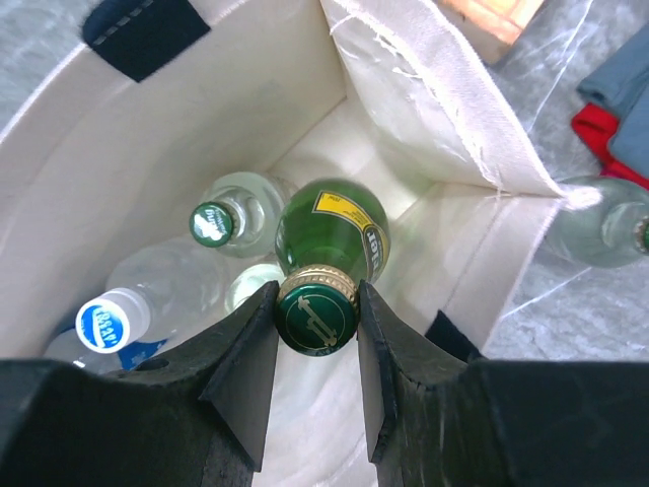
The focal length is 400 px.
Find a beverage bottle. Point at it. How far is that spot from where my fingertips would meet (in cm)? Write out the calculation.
Where the fingertips would meet: at (317, 290), depth ≈ 14.9 cm
Beverage bottle: at (600, 230), depth ≈ 24.7 cm
Ahead = object depth - fingertip depth = 24.7 - 14.9 = 9.8 cm
Right of the fingertips ≈ 17.4 cm
Down from the fingertips ≈ -2.5 cm
Total distance = √(ahead² + right² + down²) = √(9.8² + 17.4² + (-2.5)²) = 20.1 cm
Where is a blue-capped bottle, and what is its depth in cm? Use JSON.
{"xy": [167, 289], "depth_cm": 24.8}
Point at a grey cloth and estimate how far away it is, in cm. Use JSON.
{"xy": [614, 86], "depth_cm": 32.7}
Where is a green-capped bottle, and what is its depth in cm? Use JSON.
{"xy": [332, 242], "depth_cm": 16.8}
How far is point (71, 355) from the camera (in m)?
0.253
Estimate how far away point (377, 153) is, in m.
0.384
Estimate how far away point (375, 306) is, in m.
0.119
